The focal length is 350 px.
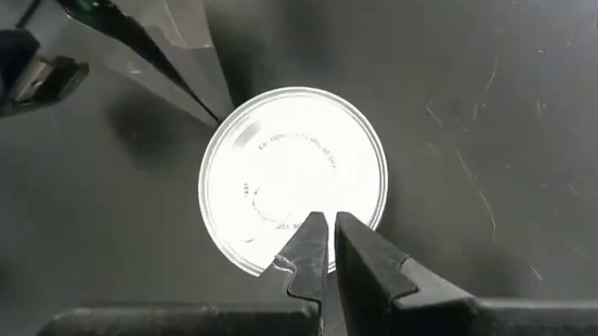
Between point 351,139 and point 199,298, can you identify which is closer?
point 351,139

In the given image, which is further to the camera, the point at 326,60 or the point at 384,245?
the point at 326,60

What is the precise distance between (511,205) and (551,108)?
0.158 feet

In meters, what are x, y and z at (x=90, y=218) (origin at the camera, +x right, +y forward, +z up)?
(-0.128, 0.216, -0.031)

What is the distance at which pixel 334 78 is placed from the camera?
190 mm

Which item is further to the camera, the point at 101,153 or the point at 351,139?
the point at 101,153

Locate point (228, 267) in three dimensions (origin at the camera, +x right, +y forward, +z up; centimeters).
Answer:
(-3.7, 18.5, -5.2)

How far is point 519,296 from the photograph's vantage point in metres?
0.146

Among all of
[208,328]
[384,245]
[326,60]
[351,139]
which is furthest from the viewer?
[326,60]

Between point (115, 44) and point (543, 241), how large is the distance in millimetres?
203

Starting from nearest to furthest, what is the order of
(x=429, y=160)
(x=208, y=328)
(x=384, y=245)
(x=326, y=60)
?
(x=208, y=328) < (x=384, y=245) < (x=429, y=160) < (x=326, y=60)

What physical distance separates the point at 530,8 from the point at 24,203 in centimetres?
31.9

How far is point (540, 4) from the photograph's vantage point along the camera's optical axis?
0.552 ft

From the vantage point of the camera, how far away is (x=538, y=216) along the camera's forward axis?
15.0cm

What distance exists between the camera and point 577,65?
0.518 ft

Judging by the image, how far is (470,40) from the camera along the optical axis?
0.174 metres

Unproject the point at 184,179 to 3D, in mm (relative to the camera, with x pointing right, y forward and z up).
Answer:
(-66, 203, -6)

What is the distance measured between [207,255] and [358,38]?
0.468ft

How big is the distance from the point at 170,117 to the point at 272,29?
8.1 cm

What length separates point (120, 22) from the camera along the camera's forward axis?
6.32 inches

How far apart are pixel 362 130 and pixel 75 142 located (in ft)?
0.638

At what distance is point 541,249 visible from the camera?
147 mm

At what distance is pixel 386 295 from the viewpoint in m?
0.060
